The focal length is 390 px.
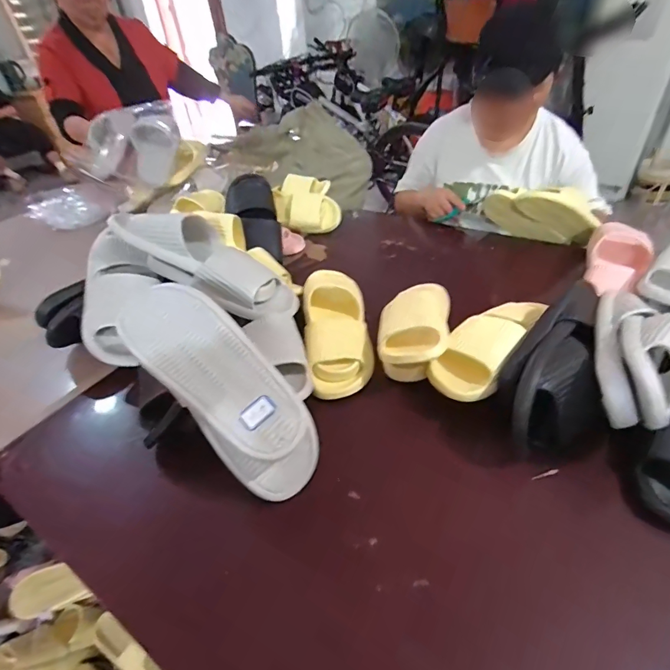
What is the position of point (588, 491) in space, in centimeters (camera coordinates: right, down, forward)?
(30.1, 18.6, 46.8)

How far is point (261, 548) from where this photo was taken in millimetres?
552

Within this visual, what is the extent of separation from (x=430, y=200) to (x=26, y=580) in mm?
1433

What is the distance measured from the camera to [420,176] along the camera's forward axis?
1.13m

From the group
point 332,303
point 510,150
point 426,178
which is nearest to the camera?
point 332,303

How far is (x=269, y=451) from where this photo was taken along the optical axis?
0.41 m

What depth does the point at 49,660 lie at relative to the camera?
0.89 m

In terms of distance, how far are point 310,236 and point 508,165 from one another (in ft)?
1.77

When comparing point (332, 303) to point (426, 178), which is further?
point (426, 178)

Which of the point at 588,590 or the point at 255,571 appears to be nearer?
the point at 588,590

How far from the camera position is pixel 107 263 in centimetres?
69.1

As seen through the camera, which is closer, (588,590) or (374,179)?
(588,590)

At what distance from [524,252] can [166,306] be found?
0.82 m

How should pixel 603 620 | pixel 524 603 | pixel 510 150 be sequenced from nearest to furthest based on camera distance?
pixel 603 620 < pixel 524 603 < pixel 510 150

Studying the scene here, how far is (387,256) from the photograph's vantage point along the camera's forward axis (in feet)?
3.08

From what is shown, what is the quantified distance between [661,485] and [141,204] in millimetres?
1238

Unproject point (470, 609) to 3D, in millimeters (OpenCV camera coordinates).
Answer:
(166, 335, 481)

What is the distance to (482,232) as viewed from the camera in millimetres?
1043

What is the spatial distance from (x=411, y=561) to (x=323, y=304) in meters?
0.40

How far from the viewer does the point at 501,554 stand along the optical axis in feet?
1.62

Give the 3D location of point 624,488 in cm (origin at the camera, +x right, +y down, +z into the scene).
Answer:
(32.9, 17.5, 44.8)

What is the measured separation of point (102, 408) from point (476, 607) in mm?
598

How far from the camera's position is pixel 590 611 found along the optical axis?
0.42 meters
